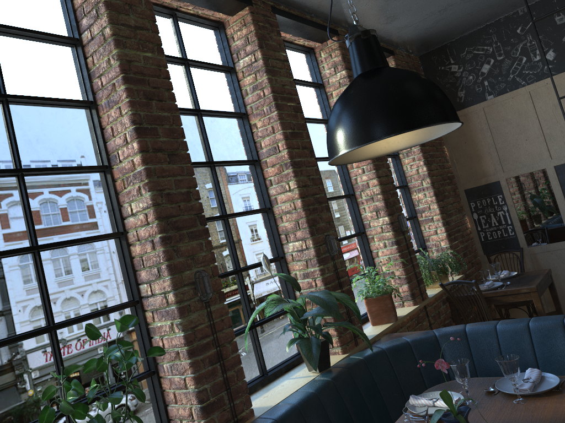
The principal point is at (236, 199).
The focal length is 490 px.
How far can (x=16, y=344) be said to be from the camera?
1.93 m

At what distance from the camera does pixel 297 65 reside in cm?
417

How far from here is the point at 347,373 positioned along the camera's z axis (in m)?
2.74

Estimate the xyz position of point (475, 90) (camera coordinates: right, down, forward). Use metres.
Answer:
(2.65, -1.21, 5.40)

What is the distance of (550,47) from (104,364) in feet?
17.3

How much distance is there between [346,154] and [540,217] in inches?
158

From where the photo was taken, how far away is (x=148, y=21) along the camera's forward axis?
255cm

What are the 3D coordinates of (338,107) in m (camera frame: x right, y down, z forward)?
(0.39, -0.35, 1.87)

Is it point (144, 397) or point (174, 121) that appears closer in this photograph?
point (144, 397)

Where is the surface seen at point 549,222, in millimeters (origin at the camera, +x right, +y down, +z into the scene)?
(3243, 241, 5038)

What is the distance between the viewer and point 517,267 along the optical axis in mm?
5267

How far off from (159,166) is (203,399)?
1.09 metres

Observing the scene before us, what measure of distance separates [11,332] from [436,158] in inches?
185

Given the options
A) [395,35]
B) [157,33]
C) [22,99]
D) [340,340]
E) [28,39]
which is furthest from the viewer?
[395,35]

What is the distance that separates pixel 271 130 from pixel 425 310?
2110 millimetres

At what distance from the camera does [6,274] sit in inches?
77.5

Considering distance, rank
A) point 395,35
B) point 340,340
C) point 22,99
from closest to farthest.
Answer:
point 22,99, point 340,340, point 395,35

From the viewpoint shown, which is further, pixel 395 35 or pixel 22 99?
pixel 395 35

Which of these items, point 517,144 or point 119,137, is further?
point 517,144

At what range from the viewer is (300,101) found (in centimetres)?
406

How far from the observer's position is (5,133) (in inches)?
83.4

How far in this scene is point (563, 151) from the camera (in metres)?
4.91

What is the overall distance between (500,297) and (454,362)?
2.23 meters
